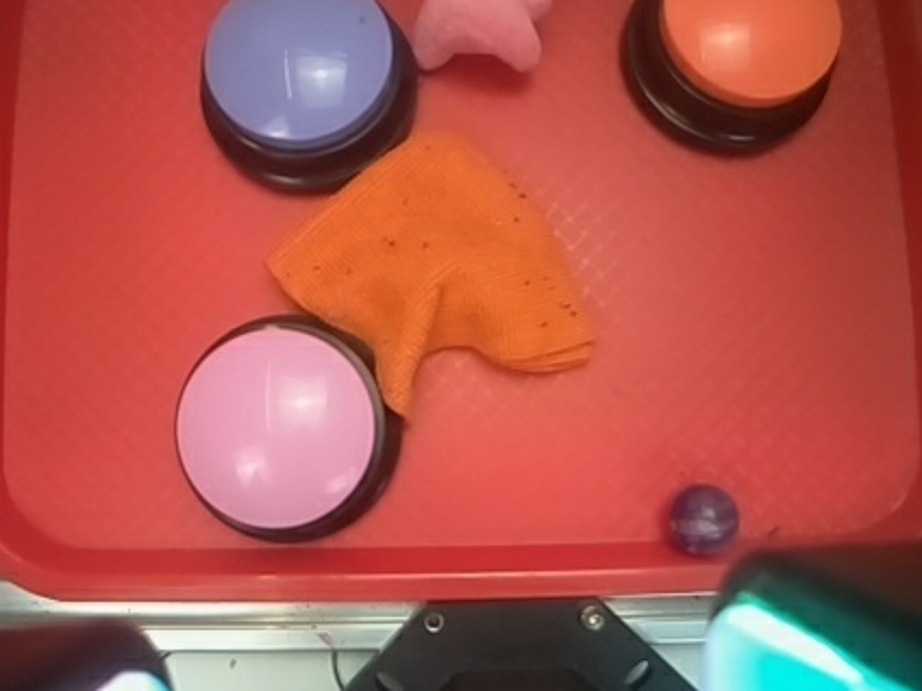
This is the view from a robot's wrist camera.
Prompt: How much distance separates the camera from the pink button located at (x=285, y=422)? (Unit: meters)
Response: Depth: 0.247 m.

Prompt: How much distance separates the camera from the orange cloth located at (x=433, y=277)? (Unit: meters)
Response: Depth: 0.247 m.

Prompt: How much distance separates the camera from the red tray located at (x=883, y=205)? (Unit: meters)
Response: Depth: 0.292 m.

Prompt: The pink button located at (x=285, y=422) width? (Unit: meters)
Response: Best guess: 0.073 m.

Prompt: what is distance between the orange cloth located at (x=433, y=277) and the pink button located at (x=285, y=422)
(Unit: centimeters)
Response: It comes to 7.1 cm.

